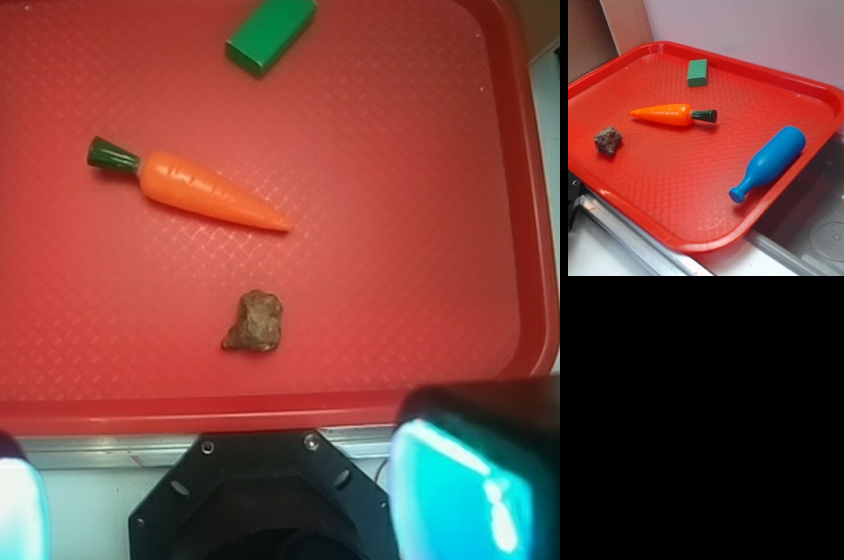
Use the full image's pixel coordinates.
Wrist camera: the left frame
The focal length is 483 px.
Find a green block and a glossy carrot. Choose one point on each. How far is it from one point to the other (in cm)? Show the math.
Green block: at (270, 29), depth ≈ 30.5 cm
Glossy carrot: at (194, 187), depth ≈ 29.1 cm
Gap across the image ≈ 11.6 cm
Depth gap = 30.5 - 29.1 = 1.4 cm
Straight-line distance = √(gap across the image² + depth gap²) = √(11.6² + 1.4²) = 11.7 cm
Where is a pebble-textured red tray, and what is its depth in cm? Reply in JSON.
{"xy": [391, 296], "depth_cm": 30.5}
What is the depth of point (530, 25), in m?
0.312
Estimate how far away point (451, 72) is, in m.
0.322
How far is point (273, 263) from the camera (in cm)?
30.5
